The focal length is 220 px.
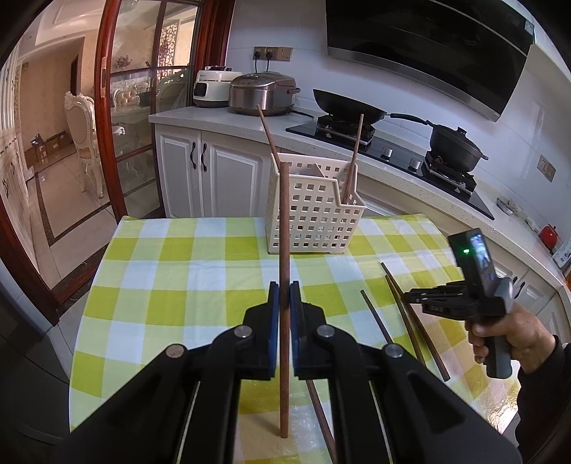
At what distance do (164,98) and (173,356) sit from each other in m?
1.50

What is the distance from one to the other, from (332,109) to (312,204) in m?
0.61

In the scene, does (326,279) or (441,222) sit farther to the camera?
(441,222)

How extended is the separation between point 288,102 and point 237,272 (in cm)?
93.8

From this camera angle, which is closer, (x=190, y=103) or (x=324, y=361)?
(x=324, y=361)

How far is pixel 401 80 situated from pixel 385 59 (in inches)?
6.21

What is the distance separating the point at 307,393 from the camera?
20.3cm

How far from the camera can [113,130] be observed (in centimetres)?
82.4

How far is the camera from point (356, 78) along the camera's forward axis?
88.5 cm

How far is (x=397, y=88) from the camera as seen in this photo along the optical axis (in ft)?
2.68

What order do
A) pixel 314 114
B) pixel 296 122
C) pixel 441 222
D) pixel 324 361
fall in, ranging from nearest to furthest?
pixel 324 361 → pixel 441 222 → pixel 296 122 → pixel 314 114

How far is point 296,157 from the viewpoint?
13.40 inches

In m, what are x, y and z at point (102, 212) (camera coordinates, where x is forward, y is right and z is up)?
(1.433, -1.589, 0.199)

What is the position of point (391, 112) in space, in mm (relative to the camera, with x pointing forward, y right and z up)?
(901, 543, 625)

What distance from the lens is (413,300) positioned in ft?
0.95

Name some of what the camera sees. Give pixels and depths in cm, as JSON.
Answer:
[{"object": "white basket", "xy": [314, 214], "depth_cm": 32.5}, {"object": "checked table", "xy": [171, 268], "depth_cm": 31.1}]

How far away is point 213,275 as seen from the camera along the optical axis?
12.46 inches

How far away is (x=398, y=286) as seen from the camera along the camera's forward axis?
1.144 feet
